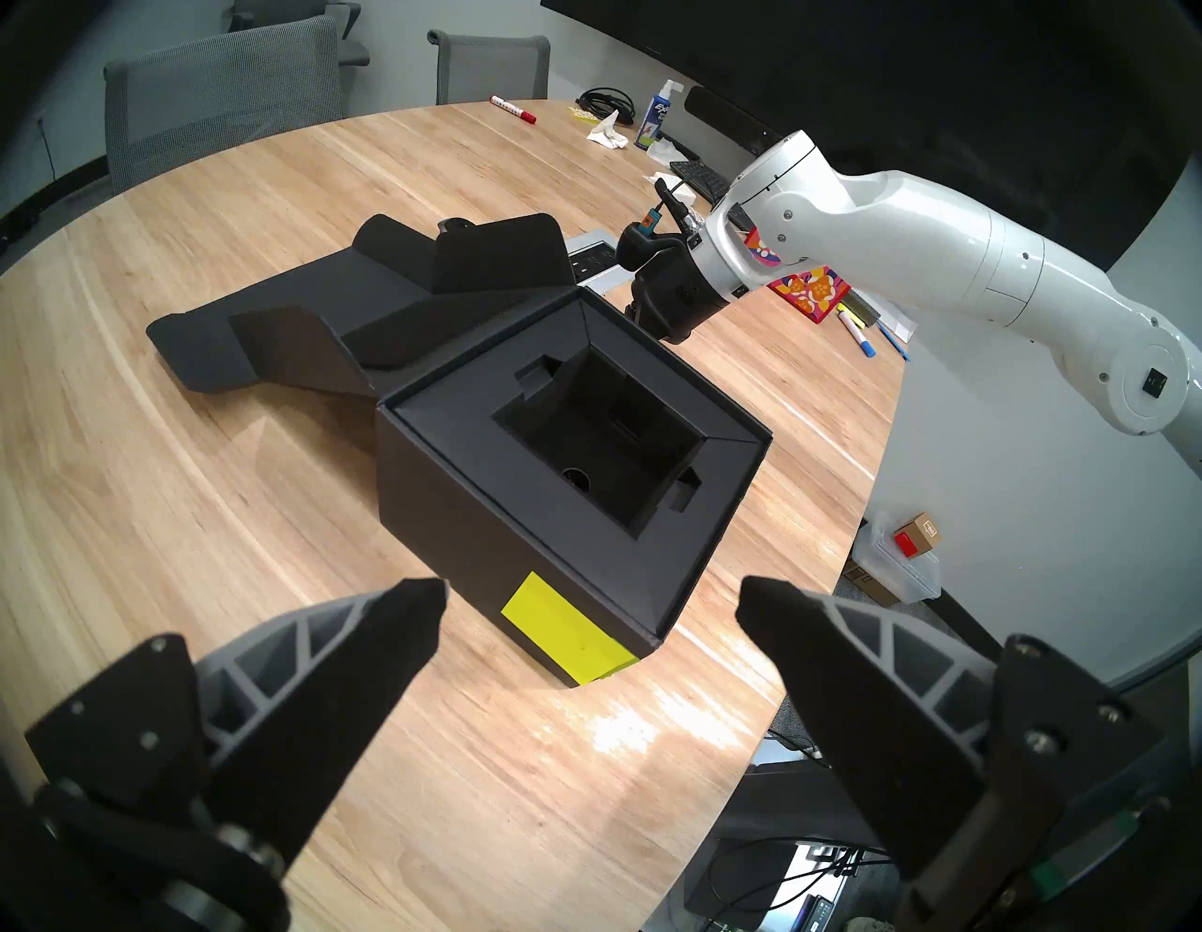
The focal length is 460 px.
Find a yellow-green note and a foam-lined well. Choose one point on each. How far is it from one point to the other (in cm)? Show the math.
Yellow-green note: at (566, 626), depth ≈ 28.1 cm
Foam-lined well: at (599, 444), depth ≈ 41.2 cm
Offset across the image ≈ 12.1 cm
Depth offset = 41.2 - 28.1 = 13.1 cm
Total distance = √(offset across the image² + depth offset²) = √(12.1² + 13.1²) = 17.8 cm
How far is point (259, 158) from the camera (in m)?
0.583
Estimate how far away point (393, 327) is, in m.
0.428
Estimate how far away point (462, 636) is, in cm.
34.7
